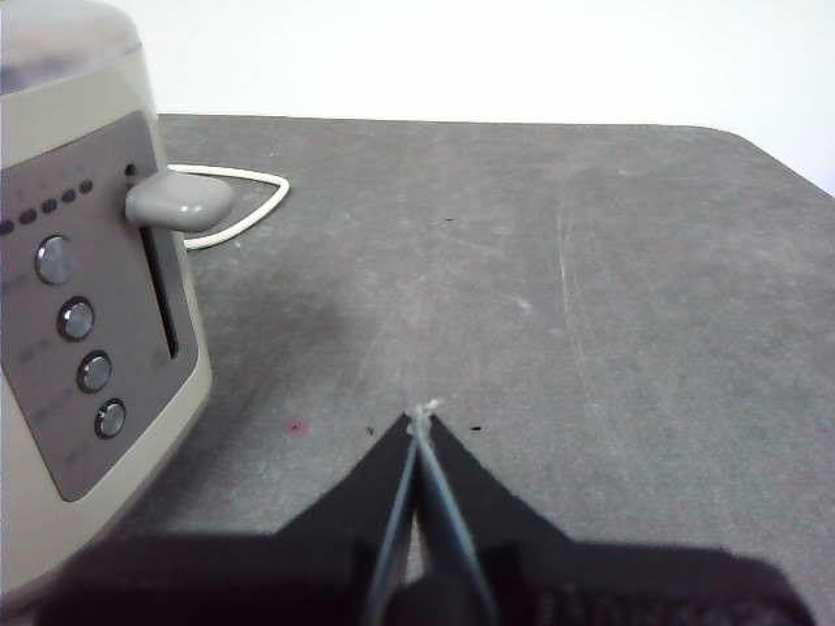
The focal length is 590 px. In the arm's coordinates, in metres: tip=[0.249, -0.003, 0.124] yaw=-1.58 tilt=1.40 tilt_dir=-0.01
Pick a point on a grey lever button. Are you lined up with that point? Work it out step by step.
Grey lever button: at (172, 201)
Spot straight below the gripper: below the picture
Gap right in the picture ≈ -0.084 m
Gap up in the picture ≈ 0.081 m
Picture right, in the arm's axes = (cos(yaw), sin(yaw)) = (cos(-1.58), sin(-1.58)) = (-0.009, -1.000)
Picture up, in the arm's axes = (-sin(yaw), cos(yaw)) = (1.000, -0.009)
Move = gap right × picture right + gap up × picture up = -0.084 × (-0.009, -1.000) + 0.081 × (1.000, -0.009) = (0.082, 0.083) m
Goal = tip + move = (0.249, -0.003) + (0.082, 0.083) = (0.331, 0.080) m
Length of the move = √(0.082² + 0.083²) = 0.117 m
Lined up (within 0.02 m)? 0.117 ≥ 0.02, so no
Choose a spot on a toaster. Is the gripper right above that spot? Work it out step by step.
Toaster: at (108, 374)
Spot straight below the gripper: below the picture
Gap right in the picture ≈ -0.106 m
Gap up in the picture ≈ 0.057 m
Picture right, in the arm's axes = (cos(yaw), sin(yaw)) = (cos(-1.58), sin(-1.58)) = (-0.009, -1.000)
Picture up, in the arm's axes = (-sin(yaw), cos(yaw)) = (1.000, -0.009)
Move = gap right × picture right + gap up × picture up = -0.106 × (-0.009, -1.000) + 0.057 × (1.000, -0.009) = (0.058, 0.105) m
Goal = tip + move = (0.249, -0.003) + (0.058, 0.105) = (0.307, 0.102) m
Length of the move = √(0.058² + 0.105²) = 0.120 m
Lined up (within 0.02 m)? 0.120 ≥ 0.02, so no
